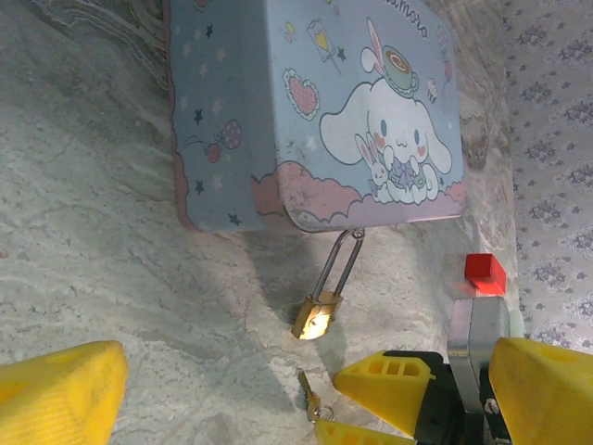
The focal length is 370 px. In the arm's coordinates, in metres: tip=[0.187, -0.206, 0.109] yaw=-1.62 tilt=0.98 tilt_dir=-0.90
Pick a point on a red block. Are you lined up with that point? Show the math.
Red block: at (485, 273)
Spot straight below the gripper: (140, 325)
Error right in the picture ≈ 0.388 m
Error up in the picture ≈ 0.022 m
Picture right, in the arm's axes = (cos(yaw), sin(yaw)) = (cos(-1.62), sin(-1.62)) = (-0.049, -0.999)
Picture up, in the arm's axes = (-sin(yaw), cos(yaw)) = (0.999, -0.049)
Move = error right × picture right + error up × picture up = 0.388 × (-0.049, -0.999) + 0.022 × (0.999, -0.049) = (0.003, -0.389) m
New position = tip + move = (0.187, -0.206) + (0.003, -0.389) = (0.190, -0.595) m
Distance to move = √(0.003² + (-0.389)²) = 0.389 m
Lined up (within 0.02 m)? 0.389 ≥ 0.02, so no
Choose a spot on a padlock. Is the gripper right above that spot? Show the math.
Padlock: at (320, 308)
Spot straight below the gripper: (140, 325)
Error right in the picture ≈ 0.095 m
Error up in the picture ≈ 0.002 m
Picture right, in the arm's axes = (cos(yaw), sin(yaw)) = (cos(-1.62), sin(-1.62)) = (-0.049, -0.999)
Picture up, in the arm's axes = (-sin(yaw), cos(yaw)) = (0.999, -0.049)
Move = error right × picture right + error up × picture up = 0.095 × (-0.049, -0.999) + 0.002 × (0.999, -0.049) = (-0.003, -0.095) m
New position = tip + move = (0.187, -0.206) + (-0.003, -0.095) = (0.184, -0.301) m
Distance to move = √((-0.003)² + (-0.095)²) = 0.095 m
Lined up (within 0.02 m)? 0.095 ≥ 0.02, so no
